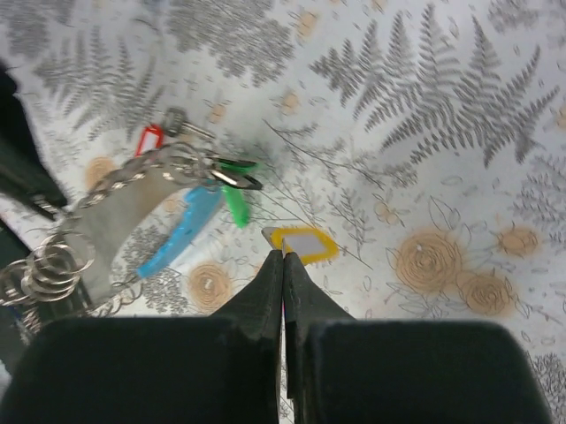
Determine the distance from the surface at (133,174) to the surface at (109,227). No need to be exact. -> 31 millimetres
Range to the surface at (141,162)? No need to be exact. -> 179 millimetres
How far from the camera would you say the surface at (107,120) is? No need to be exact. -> 314 millimetres
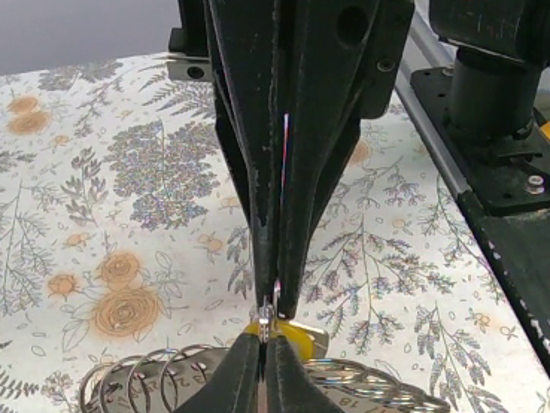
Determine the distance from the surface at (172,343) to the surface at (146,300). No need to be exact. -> 42 millimetres
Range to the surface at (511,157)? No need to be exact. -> 427 millimetres
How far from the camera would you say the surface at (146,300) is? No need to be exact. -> 369 millimetres
